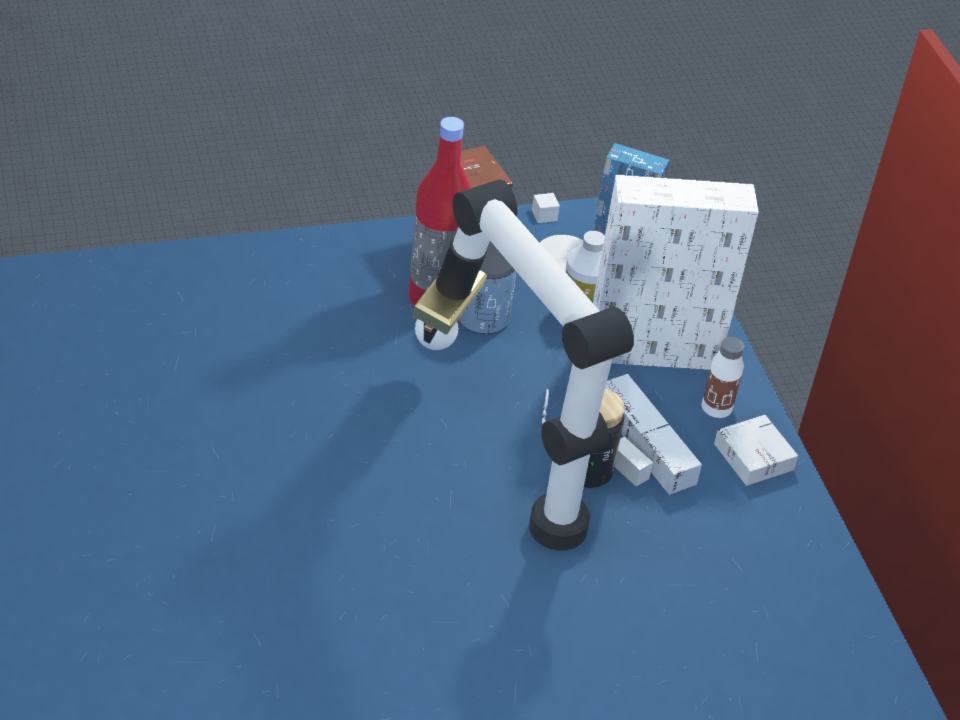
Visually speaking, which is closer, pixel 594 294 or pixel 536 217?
pixel 594 294

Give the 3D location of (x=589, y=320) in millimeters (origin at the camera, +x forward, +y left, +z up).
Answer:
(2062, -122, 44)

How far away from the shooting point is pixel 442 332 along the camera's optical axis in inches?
93.04

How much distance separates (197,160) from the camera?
4.190m

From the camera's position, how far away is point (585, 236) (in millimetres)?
2527

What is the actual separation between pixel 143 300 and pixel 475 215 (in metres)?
0.557

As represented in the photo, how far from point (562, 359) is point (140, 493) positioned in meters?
0.610

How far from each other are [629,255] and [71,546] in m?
0.795

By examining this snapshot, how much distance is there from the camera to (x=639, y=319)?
8.172 feet

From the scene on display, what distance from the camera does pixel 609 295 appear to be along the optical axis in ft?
8.073

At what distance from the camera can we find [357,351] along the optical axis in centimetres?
252.1

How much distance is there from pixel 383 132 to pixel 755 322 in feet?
3.272

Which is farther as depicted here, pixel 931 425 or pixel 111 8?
pixel 111 8

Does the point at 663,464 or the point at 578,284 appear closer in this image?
the point at 663,464

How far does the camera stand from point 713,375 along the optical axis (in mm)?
2451

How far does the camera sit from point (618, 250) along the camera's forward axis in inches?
94.73

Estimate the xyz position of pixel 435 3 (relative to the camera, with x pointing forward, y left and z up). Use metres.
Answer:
(4.733, 0.113, 0.909)
